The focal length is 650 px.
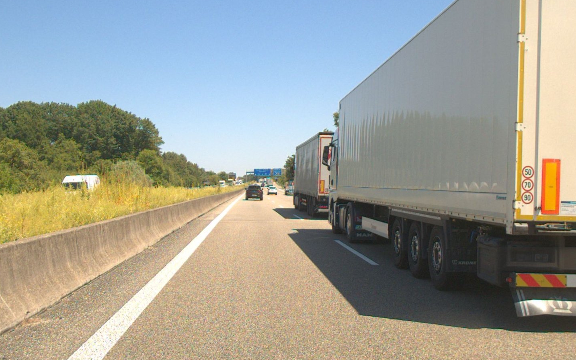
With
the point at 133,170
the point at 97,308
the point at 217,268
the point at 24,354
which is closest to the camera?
the point at 24,354

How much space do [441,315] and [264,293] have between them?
2.58 m

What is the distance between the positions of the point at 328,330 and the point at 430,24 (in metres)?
5.69

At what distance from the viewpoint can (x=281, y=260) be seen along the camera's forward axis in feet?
44.3

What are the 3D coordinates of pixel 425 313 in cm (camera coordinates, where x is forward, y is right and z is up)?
(798, 167, -155)

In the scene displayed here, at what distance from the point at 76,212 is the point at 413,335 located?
23.8 ft

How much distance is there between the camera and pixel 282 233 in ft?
68.9

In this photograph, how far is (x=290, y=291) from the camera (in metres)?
9.58

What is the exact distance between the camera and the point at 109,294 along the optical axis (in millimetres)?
8992

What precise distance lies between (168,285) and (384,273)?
13.1 feet

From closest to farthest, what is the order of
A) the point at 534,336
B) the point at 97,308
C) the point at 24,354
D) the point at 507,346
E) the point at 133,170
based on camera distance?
the point at 24,354 → the point at 507,346 → the point at 534,336 → the point at 97,308 → the point at 133,170

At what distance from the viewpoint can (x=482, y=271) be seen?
328 inches

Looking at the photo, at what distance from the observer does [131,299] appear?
8617 mm

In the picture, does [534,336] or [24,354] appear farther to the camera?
[534,336]

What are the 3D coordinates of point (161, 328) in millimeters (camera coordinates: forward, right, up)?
(6874, -1344, -1515)

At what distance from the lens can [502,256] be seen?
829 centimetres

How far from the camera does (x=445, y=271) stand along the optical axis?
9792mm

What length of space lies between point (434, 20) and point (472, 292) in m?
4.14

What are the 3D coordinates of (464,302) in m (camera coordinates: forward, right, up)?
(8.81, 2.37, -1.58)

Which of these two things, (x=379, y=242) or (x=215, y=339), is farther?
(x=379, y=242)

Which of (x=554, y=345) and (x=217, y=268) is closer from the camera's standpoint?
(x=554, y=345)

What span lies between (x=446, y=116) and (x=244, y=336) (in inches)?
186

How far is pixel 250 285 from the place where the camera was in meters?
10.0
